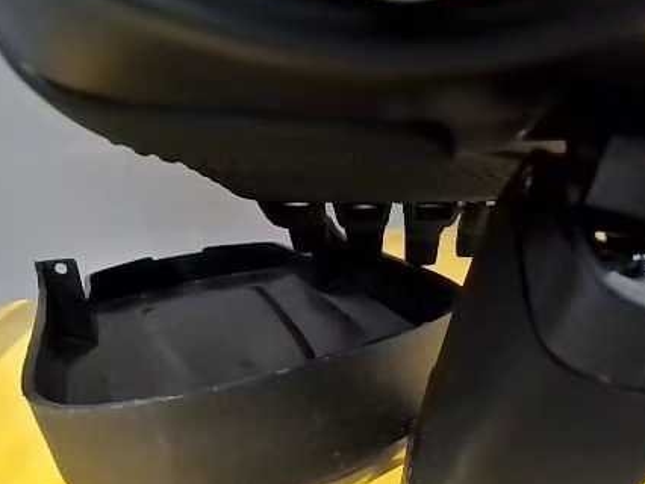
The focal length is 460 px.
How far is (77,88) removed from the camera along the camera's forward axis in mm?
64

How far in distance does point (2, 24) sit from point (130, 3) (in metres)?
0.018

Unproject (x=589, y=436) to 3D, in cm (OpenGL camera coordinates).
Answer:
(3.9, -2.8, -6.0)

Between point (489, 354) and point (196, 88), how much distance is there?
54mm

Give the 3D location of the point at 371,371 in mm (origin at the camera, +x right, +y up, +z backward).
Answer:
(16, -42, -146)

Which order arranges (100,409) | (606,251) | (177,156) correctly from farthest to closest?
1. (100,409)
2. (177,156)
3. (606,251)

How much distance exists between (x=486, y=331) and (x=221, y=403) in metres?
0.093

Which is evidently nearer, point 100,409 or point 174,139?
point 174,139

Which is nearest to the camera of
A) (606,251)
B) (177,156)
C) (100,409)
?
(606,251)

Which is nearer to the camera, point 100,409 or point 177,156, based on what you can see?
point 177,156

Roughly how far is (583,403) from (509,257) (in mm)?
23

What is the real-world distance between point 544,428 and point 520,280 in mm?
23

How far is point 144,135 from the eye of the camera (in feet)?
0.239

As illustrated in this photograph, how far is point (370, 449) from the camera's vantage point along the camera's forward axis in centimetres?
15.0

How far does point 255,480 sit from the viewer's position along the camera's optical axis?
0.140m

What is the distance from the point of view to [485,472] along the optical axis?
0.071 meters

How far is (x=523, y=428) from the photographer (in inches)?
2.52

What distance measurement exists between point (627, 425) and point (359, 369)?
93mm

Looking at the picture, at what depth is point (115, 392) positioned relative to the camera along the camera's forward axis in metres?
0.206

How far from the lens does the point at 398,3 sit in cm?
4.9

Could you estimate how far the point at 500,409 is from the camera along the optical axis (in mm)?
66

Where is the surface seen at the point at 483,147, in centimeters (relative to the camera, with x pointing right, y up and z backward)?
(2.3, 1.4, -6.5)
